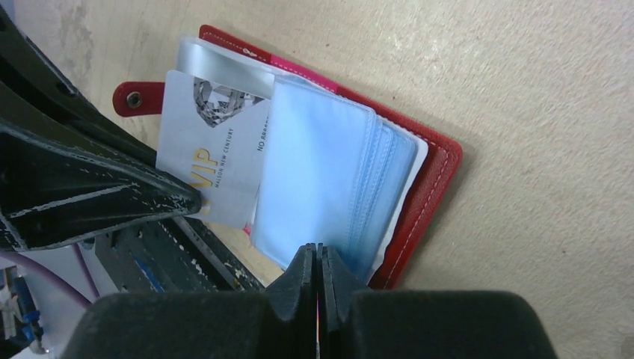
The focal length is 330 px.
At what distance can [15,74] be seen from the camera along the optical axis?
0.439 feet

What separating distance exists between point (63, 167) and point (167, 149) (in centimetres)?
4.4

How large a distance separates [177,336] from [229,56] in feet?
0.504

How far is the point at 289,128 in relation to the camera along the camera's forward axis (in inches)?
5.88

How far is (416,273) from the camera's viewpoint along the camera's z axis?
0.136 metres

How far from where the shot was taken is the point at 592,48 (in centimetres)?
9.0

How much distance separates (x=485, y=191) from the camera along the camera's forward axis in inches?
4.48

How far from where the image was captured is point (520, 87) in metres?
0.102

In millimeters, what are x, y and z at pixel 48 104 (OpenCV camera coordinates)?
(-122, -36, 143)

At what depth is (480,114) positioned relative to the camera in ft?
0.363

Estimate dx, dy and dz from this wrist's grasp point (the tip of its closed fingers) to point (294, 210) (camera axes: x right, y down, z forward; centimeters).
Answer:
(-1.2, -1.3, 1.1)

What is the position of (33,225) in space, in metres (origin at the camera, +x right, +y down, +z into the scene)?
(-0.137, 0.019, 0.152)

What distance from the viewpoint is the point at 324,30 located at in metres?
0.142

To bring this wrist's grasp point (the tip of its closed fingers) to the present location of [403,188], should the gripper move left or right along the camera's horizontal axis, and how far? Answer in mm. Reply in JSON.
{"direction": "right", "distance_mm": 33}

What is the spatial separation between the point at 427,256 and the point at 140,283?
26.8cm

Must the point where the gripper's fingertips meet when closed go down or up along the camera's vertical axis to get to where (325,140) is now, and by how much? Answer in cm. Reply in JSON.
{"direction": "up", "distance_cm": 4.5}

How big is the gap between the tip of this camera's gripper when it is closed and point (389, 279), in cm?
3.5

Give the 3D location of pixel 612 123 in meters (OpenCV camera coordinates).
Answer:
(0.082, -0.017, 0.090)

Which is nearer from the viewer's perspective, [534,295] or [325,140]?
[534,295]

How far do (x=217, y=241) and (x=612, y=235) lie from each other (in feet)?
0.673

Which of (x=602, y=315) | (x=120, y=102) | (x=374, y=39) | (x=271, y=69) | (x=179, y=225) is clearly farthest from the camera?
(x=179, y=225)

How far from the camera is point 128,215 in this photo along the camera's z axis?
0.556 feet

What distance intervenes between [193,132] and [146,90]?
5.6cm

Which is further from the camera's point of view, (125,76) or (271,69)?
(125,76)

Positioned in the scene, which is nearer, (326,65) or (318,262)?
(318,262)

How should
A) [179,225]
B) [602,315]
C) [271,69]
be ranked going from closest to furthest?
[602,315]
[271,69]
[179,225]
